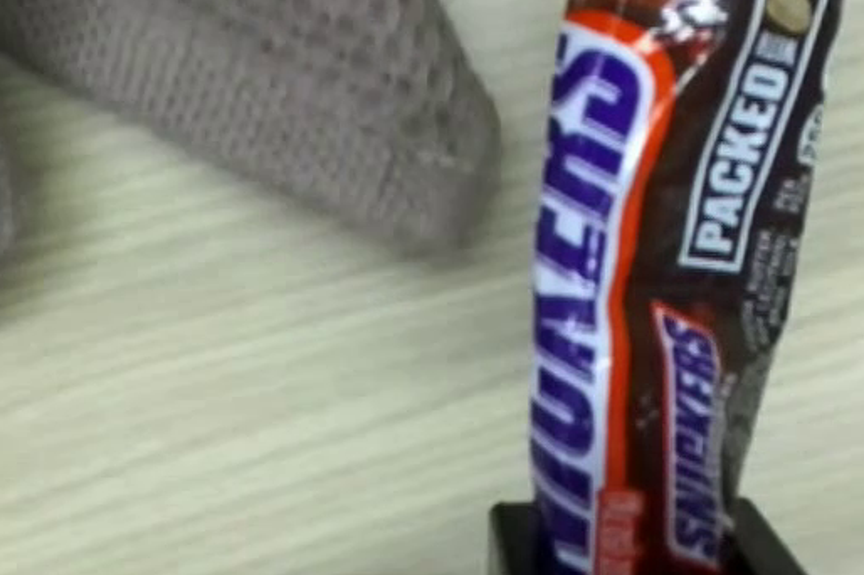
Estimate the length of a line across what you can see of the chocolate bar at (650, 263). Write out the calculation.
Actual size ≈ 3.0 cm
Opposite edges: (533, 242), (792, 289)
Apparent size = sqrt((792 - 533)^2 + (289 - 242)^2) = 263 px
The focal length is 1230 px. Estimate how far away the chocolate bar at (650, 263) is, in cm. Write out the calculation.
Depth = focal length * actual size / apparent size = 1230 * 3.0 / 263 = 14.0 cm
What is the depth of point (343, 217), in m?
0.20
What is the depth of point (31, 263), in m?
0.23
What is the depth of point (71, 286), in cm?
22.6
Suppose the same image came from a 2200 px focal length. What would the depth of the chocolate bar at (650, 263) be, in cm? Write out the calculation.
Depth = focal length * actual size / apparent size = 2200 * 3.0 / 263 = 25.1 cm
